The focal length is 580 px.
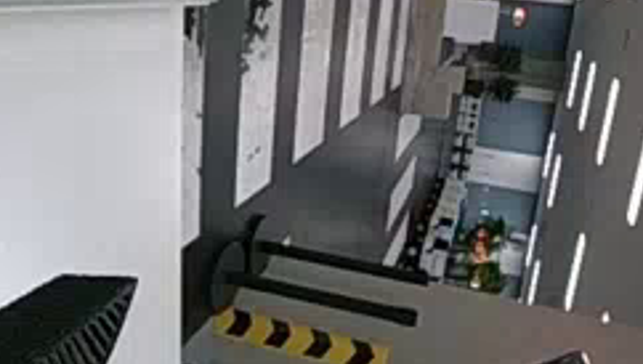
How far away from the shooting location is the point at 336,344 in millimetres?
2545

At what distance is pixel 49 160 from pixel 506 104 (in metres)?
13.471

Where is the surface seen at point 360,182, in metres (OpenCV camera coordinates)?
(0.352, -0.008, 5.206)

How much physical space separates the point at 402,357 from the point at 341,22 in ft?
7.138

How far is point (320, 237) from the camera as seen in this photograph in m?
4.196

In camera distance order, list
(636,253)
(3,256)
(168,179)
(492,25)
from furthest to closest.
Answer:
(492,25) → (636,253) → (168,179) → (3,256)

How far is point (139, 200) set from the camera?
569 mm

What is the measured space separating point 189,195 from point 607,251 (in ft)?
20.212

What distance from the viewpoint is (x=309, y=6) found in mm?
3089

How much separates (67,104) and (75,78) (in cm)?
2.2

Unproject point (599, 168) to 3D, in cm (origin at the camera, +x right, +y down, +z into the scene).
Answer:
(397.3, -19.2, 809.8)

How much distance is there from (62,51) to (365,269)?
98.49 inches

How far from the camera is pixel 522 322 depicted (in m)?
2.842

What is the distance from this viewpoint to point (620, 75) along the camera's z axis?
7.721 metres

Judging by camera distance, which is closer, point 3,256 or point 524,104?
point 3,256

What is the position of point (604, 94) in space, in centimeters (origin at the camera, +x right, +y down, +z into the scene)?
(435.8, -135.0, 861.5)

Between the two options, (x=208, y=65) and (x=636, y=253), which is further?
(x=636, y=253)

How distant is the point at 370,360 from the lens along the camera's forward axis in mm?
2498

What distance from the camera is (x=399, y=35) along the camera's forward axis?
5.842m

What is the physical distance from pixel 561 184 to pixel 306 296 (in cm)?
977.6

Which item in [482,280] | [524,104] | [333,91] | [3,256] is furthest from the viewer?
[524,104]

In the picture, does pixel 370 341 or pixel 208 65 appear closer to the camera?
pixel 208 65

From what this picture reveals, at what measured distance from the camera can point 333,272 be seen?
323.9cm
